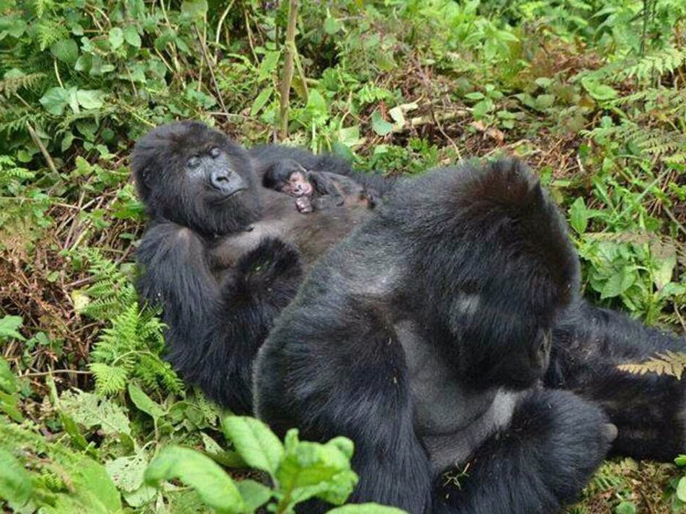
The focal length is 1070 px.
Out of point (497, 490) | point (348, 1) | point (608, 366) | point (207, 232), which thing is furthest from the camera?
point (348, 1)

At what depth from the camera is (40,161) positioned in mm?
6708

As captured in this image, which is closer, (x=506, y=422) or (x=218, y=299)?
(x=506, y=422)

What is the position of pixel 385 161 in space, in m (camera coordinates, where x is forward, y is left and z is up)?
(6.62, -0.26, 0.59)

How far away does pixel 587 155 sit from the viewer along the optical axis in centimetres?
609

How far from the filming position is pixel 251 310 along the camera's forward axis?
5.37 m

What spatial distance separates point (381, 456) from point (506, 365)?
0.62m

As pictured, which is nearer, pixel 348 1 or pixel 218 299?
pixel 218 299

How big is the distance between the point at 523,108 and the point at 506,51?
493 mm

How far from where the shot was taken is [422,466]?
12.7ft

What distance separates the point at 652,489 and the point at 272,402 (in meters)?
1.90

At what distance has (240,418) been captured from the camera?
253 cm

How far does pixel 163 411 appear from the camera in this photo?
512 centimetres

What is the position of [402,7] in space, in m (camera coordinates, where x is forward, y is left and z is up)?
(7.69, -0.43, 1.79)

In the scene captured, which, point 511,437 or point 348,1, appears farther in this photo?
point 348,1

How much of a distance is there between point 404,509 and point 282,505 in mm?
1382

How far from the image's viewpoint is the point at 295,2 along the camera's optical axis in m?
6.49

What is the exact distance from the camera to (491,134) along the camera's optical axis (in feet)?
21.6

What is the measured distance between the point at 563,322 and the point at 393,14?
11.6 ft

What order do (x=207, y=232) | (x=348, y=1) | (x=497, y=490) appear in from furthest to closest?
(x=348, y=1) → (x=207, y=232) → (x=497, y=490)

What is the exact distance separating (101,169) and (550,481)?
3.53 meters

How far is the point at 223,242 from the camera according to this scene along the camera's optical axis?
5.92 m

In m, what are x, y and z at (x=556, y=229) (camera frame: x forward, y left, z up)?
(3.80, -0.76, 0.10)
